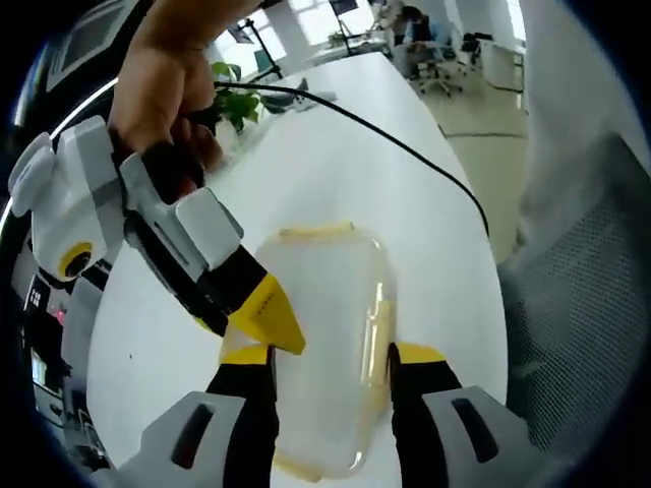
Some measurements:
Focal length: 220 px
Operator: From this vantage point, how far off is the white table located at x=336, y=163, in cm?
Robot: 33.9 cm
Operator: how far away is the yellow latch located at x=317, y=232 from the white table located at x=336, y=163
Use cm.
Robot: 14.4 cm
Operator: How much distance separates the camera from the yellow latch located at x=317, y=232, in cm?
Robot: 26.4 cm
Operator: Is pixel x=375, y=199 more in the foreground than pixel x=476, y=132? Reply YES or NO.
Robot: YES
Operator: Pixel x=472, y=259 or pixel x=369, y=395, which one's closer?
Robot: Pixel x=369, y=395
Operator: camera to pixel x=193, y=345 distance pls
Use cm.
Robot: 23.4 cm
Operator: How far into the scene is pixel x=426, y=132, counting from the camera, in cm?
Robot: 31.6 cm
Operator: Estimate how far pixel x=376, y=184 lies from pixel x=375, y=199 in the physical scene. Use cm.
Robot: 2.9 cm
